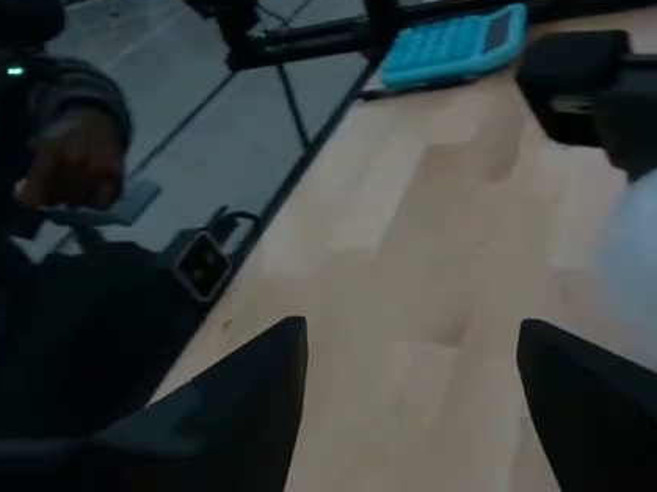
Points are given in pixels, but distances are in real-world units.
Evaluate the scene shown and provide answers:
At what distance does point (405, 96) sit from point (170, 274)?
322mm

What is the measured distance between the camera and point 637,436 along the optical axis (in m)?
0.067

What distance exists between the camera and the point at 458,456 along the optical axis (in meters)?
0.254

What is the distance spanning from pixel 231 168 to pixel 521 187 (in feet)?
6.525

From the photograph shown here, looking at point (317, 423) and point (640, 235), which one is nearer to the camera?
point (640, 235)

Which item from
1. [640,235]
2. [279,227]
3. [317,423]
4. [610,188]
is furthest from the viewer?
[279,227]

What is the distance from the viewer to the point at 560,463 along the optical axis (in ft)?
0.295

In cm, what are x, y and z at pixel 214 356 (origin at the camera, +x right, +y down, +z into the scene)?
(-8.2, 8.0, 37.6)

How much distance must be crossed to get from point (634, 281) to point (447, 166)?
0.290 metres

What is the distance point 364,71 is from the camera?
0.648 meters

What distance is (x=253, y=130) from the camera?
8.154 feet

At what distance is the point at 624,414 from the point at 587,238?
288 millimetres

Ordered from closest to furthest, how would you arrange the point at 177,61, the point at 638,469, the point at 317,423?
the point at 638,469 → the point at 317,423 → the point at 177,61

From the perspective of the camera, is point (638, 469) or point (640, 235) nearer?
point (638, 469)

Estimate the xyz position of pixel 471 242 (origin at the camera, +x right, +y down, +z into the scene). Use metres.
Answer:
(0.103, -0.003, 0.363)

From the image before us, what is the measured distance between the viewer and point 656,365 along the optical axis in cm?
24.7

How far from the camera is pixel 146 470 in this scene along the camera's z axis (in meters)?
0.046

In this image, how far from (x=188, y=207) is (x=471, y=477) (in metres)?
2.022

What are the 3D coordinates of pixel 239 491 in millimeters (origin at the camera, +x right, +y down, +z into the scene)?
(-12, 32, 67)

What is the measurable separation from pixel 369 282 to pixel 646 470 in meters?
0.305

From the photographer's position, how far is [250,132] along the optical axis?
248.5cm

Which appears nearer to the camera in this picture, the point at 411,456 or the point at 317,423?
the point at 411,456

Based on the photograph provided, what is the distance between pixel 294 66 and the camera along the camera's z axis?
2.734 feet
